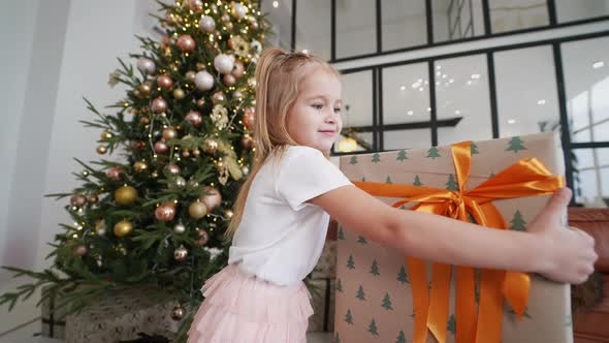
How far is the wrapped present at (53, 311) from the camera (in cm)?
129.9
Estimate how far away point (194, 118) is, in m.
1.258
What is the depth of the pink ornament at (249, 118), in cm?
131.9
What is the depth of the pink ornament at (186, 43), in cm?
131.2
